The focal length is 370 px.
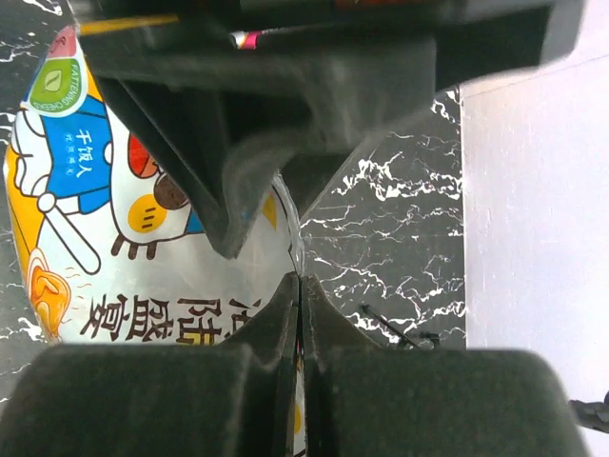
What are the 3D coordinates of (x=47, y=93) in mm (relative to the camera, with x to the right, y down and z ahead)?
(-143, -77, 204)

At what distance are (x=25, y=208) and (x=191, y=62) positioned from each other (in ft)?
0.70

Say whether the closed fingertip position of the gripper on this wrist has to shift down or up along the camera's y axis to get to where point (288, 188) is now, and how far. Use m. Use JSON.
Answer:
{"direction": "up", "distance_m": 0.038}

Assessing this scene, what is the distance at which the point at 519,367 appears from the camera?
32 millimetres

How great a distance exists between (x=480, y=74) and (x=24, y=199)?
0.25 metres

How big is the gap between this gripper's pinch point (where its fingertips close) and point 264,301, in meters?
0.04

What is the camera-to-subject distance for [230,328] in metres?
0.18

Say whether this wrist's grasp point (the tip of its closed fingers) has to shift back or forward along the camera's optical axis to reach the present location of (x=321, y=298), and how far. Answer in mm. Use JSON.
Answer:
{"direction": "back", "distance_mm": 35}

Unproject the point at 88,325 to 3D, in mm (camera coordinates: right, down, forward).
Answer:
(-116, 50, 199)

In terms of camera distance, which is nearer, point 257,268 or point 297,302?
point 297,302

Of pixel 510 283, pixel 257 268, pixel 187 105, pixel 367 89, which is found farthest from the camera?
pixel 510 283

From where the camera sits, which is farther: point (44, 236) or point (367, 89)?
point (44, 236)

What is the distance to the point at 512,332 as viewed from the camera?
60.3 cm

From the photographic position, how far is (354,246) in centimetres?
51.8

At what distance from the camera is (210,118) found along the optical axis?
97 millimetres

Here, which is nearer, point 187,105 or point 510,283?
point 187,105

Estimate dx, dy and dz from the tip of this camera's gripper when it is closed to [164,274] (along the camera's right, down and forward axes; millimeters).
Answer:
(-72, 2, 46)

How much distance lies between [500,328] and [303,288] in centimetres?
60.9

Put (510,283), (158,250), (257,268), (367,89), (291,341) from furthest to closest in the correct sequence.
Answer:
1. (510,283)
2. (158,250)
3. (257,268)
4. (291,341)
5. (367,89)

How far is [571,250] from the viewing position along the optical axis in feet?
1.75

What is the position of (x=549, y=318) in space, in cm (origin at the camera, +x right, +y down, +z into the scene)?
(37.0, 13.0, 55.9)

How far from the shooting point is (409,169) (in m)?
0.59

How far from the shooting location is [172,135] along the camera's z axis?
0.11m

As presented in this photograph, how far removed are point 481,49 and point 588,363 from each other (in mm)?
613

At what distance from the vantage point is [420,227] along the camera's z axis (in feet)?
1.96

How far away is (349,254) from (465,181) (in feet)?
0.97

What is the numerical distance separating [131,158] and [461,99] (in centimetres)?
62.1
